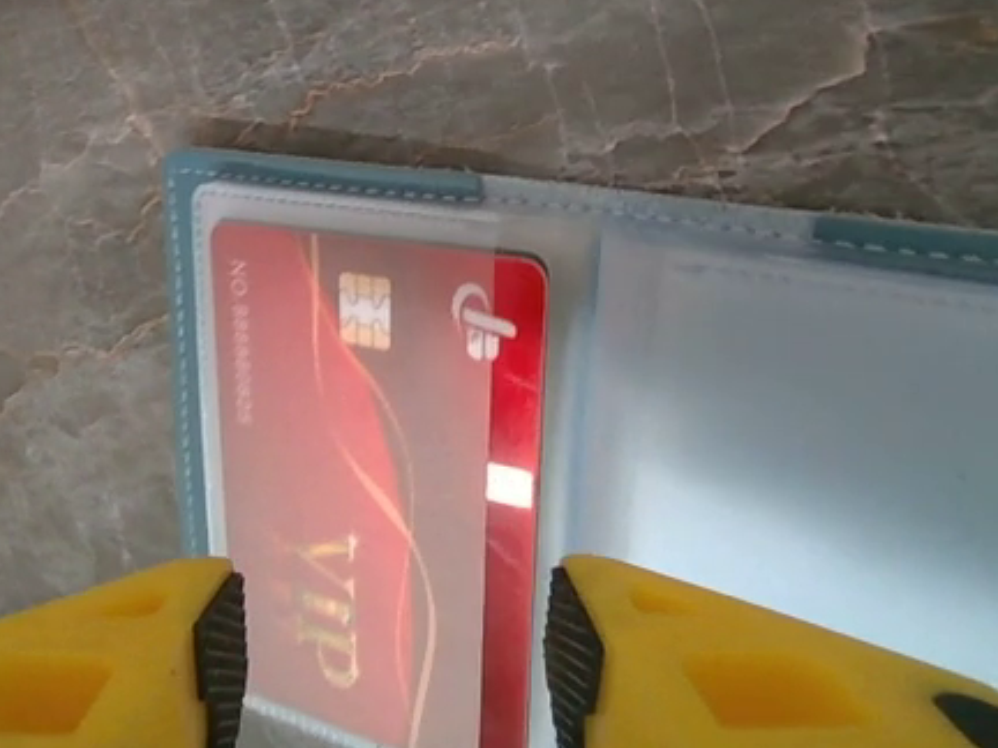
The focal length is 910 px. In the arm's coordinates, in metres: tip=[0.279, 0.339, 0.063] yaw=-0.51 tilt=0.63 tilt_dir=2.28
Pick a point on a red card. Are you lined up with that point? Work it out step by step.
Red card: at (373, 495)
Going straight down, the gripper lands at: (542, 464)
Gap right in the image ≈ -0.026 m
Gap up in the image ≈ -0.012 m
Image right, in the arm's axes = (cos(yaw), sin(yaw)) = (cos(-0.51), sin(-0.51)) = (0.873, -0.488)
Image up, in the arm's axes = (-sin(yaw), cos(yaw)) = (0.488, 0.873)
Move = gap right × image right + gap up × image up = -0.026 × (0.873, -0.488) + (-0.012) × (0.488, 0.873) = (-0.029, 0.002) m
Target = tip + move = (0.279, 0.339) + (-0.029, 0.002) = (0.250, 0.341) m
Distance to move = √((-0.029)² + 0.002²) = 0.029 m
Lined up (within 0.02 m)? 0.029 ≥ 0.02, so no
